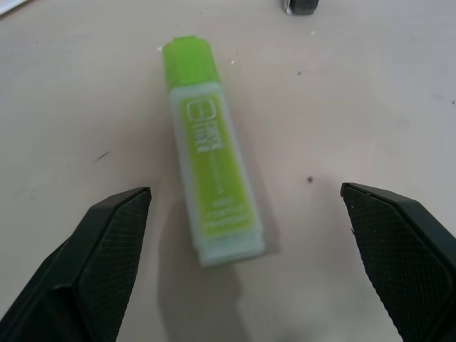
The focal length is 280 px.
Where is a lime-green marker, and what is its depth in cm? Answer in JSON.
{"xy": [225, 221], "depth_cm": 9.1}
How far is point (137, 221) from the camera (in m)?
0.09
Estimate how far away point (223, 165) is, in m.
0.10
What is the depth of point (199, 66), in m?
0.12
